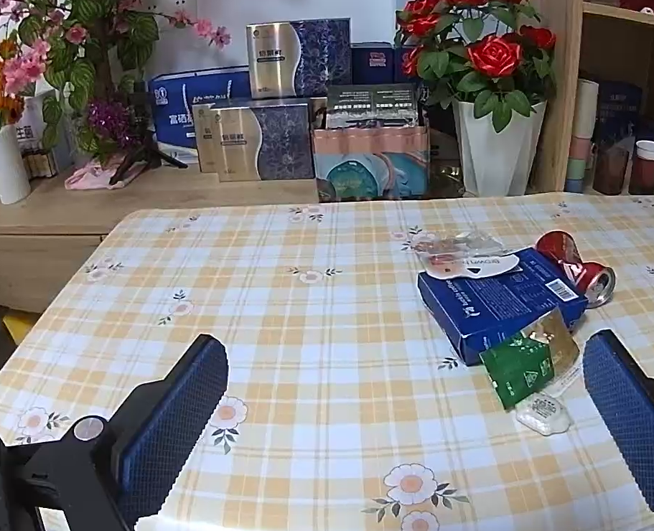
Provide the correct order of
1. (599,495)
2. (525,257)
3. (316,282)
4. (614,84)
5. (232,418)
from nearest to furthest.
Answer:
1. (599,495)
2. (232,418)
3. (525,257)
4. (316,282)
5. (614,84)

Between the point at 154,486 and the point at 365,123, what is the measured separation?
79.8 centimetres

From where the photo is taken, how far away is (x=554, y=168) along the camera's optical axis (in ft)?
2.303

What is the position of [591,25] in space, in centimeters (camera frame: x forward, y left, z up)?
(80.5, -62.5, 57.2)

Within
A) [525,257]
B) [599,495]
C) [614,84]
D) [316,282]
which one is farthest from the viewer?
[614,84]

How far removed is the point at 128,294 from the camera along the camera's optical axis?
0.543 m

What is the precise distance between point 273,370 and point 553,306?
283 millimetres

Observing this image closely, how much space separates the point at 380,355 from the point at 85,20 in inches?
35.39

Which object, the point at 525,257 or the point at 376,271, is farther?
the point at 376,271

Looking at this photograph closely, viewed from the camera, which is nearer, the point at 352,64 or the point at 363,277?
the point at 363,277

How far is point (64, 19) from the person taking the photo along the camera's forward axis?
74.8cm

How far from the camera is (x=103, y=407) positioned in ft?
1.251

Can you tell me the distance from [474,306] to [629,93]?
2.784 feet

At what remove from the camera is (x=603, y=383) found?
0.091 meters

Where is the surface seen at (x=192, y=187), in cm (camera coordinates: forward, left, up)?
(92.6, 29.7, 16.1)

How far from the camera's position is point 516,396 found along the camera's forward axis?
341mm

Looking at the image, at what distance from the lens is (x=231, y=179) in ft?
3.067

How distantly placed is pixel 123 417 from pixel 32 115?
123.7cm

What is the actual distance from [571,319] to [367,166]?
439 millimetres

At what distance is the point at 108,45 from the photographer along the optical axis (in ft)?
2.874

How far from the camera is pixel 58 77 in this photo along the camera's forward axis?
0.870 m

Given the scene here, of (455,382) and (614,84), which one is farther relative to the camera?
(614,84)

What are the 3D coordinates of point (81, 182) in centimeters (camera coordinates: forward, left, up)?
(97.9, 62.8, 18.3)
